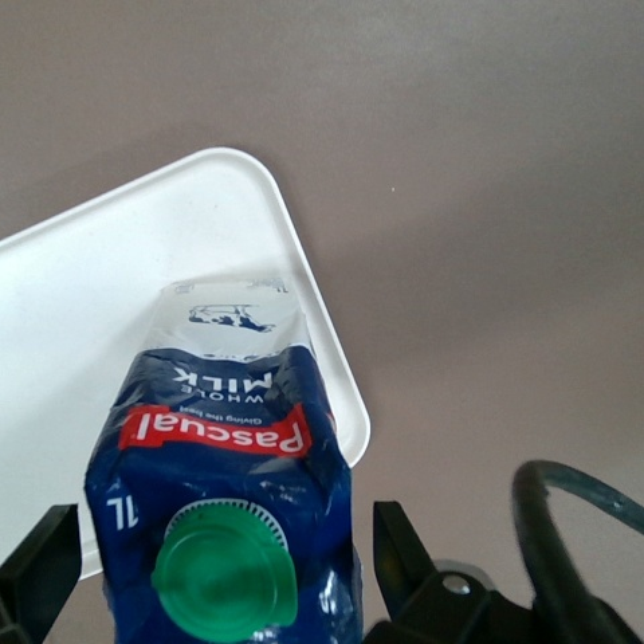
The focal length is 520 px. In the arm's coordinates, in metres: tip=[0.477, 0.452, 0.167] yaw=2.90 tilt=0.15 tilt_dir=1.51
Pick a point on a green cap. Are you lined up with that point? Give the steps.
Green cap: pixel (224, 578)
Spot straight below the gripper: (226, 513)
Error right in the picture ≈ 0.002 m
Error up in the picture ≈ 0.015 m (measured in the arm's xy plane; from this camera angle, the point appears below the landing spot)
Picture right, in the arm's axes = (cos(yaw), sin(yaw)) = (cos(2.90), sin(2.90)) = (-0.971, 0.239)
Picture up, in the arm's axes = (-sin(yaw), cos(yaw)) = (-0.239, -0.971)
Move = error right × picture right + error up × picture up = 0.002 × (-0.971, 0.239) + 0.015 × (-0.239, -0.971) = (-0.006, -0.014) m
Goal = tip + move = (0.477, 0.452) + (-0.006, -0.014) = (0.471, 0.438) m
Length of the move = √((-0.006)² + (-0.014)²) = 0.015 m
Lined up (within 0.02 m)? 0.015 < 0.02, so yes
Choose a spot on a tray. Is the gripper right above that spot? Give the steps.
Tray: pixel (31, 404)
Spot straight below the gripper: (226, 513)
Error right in the picture ≈ -0.119 m
Error up in the picture ≈ -0.025 m (measured in the arm's xy plane; from this camera angle, the point appears above the landing spot)
Picture right, in the arm's axes = (cos(yaw), sin(yaw)) = (cos(2.90), sin(2.90)) = (-0.971, 0.239)
Picture up, in the arm's axes = (-sin(yaw), cos(yaw)) = (-0.239, -0.971)
Move = error right × picture right + error up × picture up = -0.119 × (-0.971, 0.239) + (-0.025) × (-0.239, -0.971) = (0.122, -0.004) m
Goal = tip + move = (0.477, 0.452) + (0.122, -0.004) = (0.599, 0.448) m
Length of the move = √(0.122² + (-0.004)²) = 0.122 m
Lined up (within 0.02 m)? 0.122 ≥ 0.02, so no
